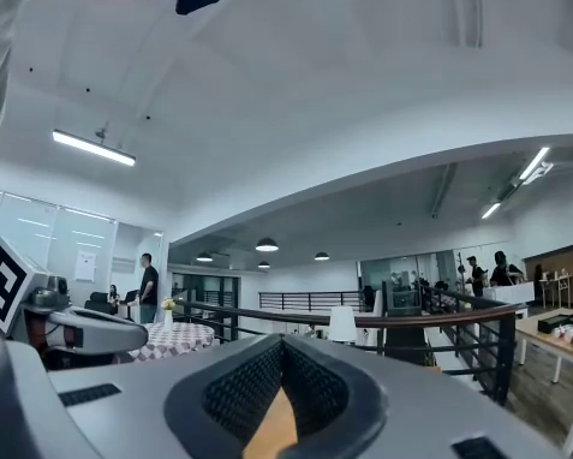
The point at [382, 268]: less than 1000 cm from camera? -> Yes.
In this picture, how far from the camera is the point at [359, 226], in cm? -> Maybe 604.5 cm.
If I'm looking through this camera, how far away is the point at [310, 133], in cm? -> Close to 190.8 cm.
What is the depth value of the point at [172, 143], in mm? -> Roughly 2855 mm from the viewpoint.
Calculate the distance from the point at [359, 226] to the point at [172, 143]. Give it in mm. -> approx 5766 mm
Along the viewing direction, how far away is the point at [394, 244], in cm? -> Roughly 538.0 cm from the viewpoint.
